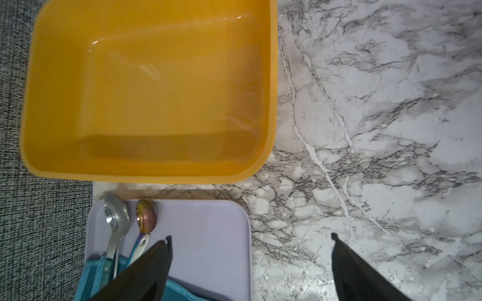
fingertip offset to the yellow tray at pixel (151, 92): 15.1 cm left, 4.9 cm up, 21.8 cm forward
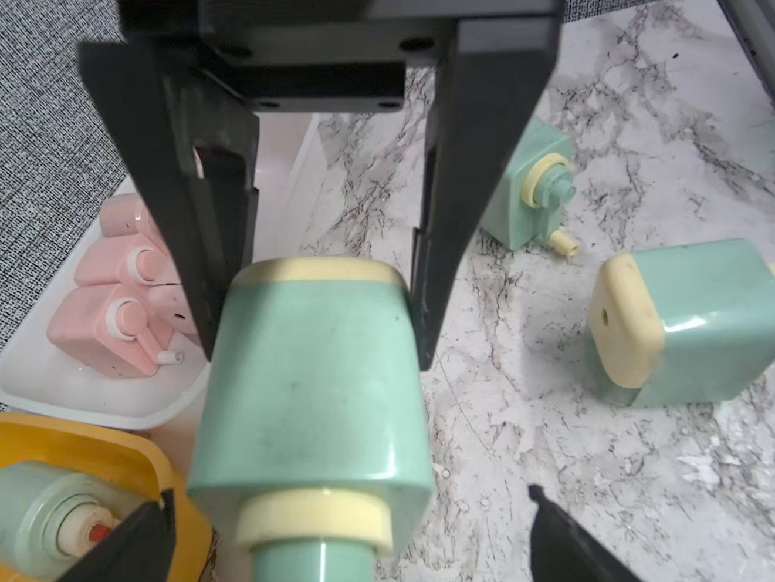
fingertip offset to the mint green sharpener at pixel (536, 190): 13.4 cm right, 2.7 cm up, 20.6 cm forward
